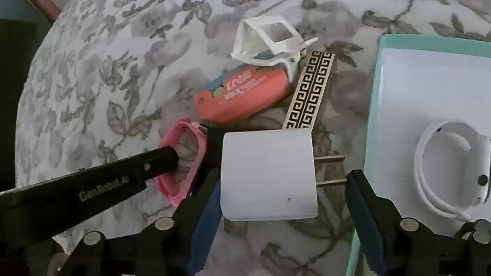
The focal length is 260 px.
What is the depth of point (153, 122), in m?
0.22
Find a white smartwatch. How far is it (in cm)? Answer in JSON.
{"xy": [476, 180], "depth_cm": 10.1}
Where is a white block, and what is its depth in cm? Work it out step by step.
Position in the image: (268, 178)
Edge pixels: (265, 130), (269, 220)
Apparent size = √((269 - 265)² + (220 - 130)²) = 90 px
Physical size ≈ 3.9 cm
Distance from the camera = focal length × physical size / apparent size = 260 × 3.9 / 90 = 11.3 cm
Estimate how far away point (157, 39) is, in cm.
27.2
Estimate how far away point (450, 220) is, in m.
0.12
